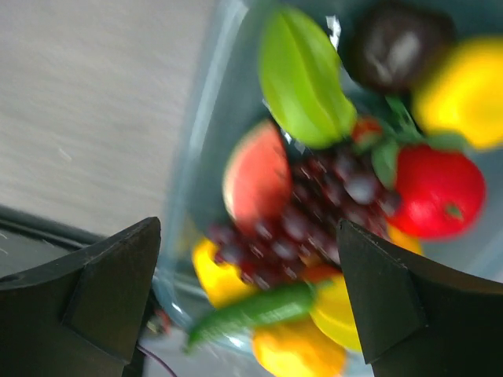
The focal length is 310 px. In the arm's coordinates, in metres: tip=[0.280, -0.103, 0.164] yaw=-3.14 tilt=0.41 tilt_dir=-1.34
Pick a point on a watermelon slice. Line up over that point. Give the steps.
Watermelon slice: pixel (257, 178)
Going straight down, the gripper lands at: (263, 145)
Gap right in the picture ≈ -0.004 m
Gap up in the picture ≈ -0.028 m
Picture right, in the arm's axes = (cos(yaw), sin(yaw)) = (cos(-3.14), sin(-3.14)) = (-1.000, -0.002)
Picture up, in the arm's axes = (-sin(yaw), cos(yaw)) = (0.002, -1.000)
Move = gap right × picture right + gap up × picture up = -0.004 × (-1.000, -0.002) + (-0.028) × (0.002, -1.000) = (0.004, 0.028) m
Goal = tip + move = (0.280, -0.103) + (0.004, 0.028) = (0.284, -0.075) m
Distance to move = √(0.004² + 0.028²) = 0.028 m
Lined up before moving (within 0.02 m)? 0.028 ≥ 0.02, so no
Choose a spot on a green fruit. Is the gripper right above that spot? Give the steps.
Green fruit: pixel (299, 60)
Going straight down, the gripper lands at: (263, 145)
Gap right in the picture ≈ 0.024 m
Gap up in the picture ≈ 0.066 m
Picture right, in the arm's axes = (cos(yaw), sin(yaw)) = (cos(-3.14), sin(-3.14)) = (-1.000, -0.002)
Picture up, in the arm's axes = (-sin(yaw), cos(yaw)) = (0.002, -1.000)
Move = gap right × picture right + gap up × picture up = 0.024 × (-1.000, -0.002) + 0.066 × (0.002, -1.000) = (-0.024, -0.066) m
Goal = tip + move = (0.280, -0.103) + (-0.024, -0.066) = (0.256, -0.169) m
Distance to move = √((-0.024)² + (-0.066)²) = 0.070 m
Lined up (within 0.02 m)? 0.070 ≥ 0.02, so no
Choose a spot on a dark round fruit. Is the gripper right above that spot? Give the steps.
Dark round fruit: pixel (362, 186)
Going straight down, the gripper lands at: (263, 145)
Gap right in the picture ≈ 0.070 m
Gap up in the picture ≈ -0.007 m
Picture right, in the arm's axes = (cos(yaw), sin(yaw)) = (cos(-3.14), sin(-3.14)) = (-1.000, -0.002)
Picture up, in the arm's axes = (-sin(yaw), cos(yaw)) = (0.002, -1.000)
Move = gap right × picture right + gap up × picture up = 0.070 × (-1.000, -0.002) + (-0.007) × (0.002, -1.000) = (-0.070, 0.007) m
Goal = tip + move = (0.280, -0.103) + (-0.070, 0.007) = (0.210, -0.096) m
Distance to move = √((-0.070)² + 0.007²) = 0.070 m
Lined up (within 0.02 m)? 0.070 ≥ 0.02, so no
